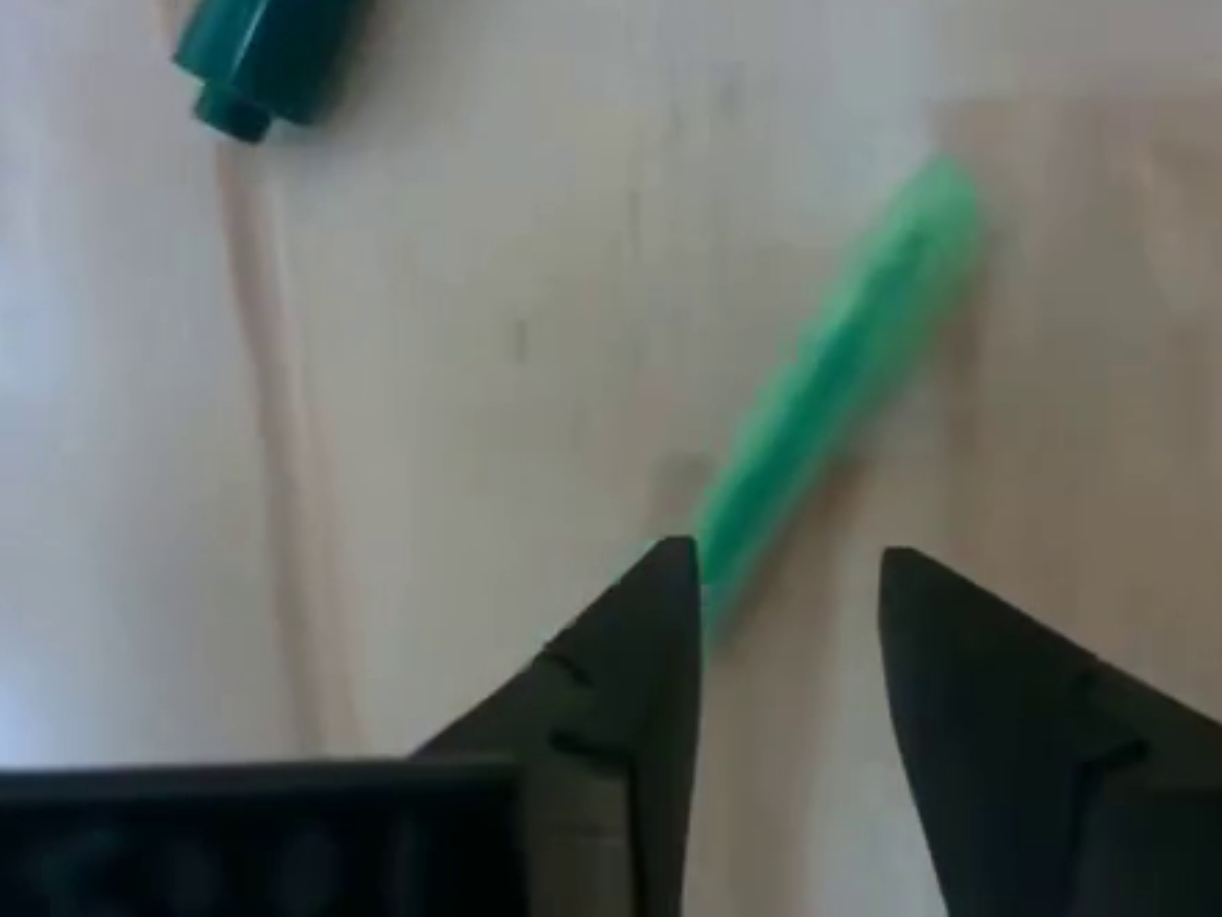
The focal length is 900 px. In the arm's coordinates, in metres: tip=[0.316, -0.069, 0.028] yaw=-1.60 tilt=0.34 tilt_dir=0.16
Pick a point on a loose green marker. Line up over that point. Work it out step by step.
Loose green marker: pixel (832, 383)
Spot straight below the gripper: (797, 555)
Error right in the image ≈ 0.004 m
Error up in the image ≈ 0.025 m
Image right, in the arm's axes = (cos(yaw), sin(yaw)) = (cos(-1.60), sin(-1.60)) = (-0.029, -1.000)
Image up, in the arm's axes = (-sin(yaw), cos(yaw)) = (1.000, -0.029)
Move = error right · image right + error up · image up = 0.004 · (-0.029, -1.000) + 0.025 · (1.000, -0.029) = (0.025, -0.005) m
Target = tip + move = (0.316, -0.069) + (0.025, -0.005) = (0.341, -0.074) m
Distance to move = √(0.025² + (-0.005)²) = 0.025 m
Lined up to begin with (within 0.02 m)? 0.025 ≥ 0.02, so no
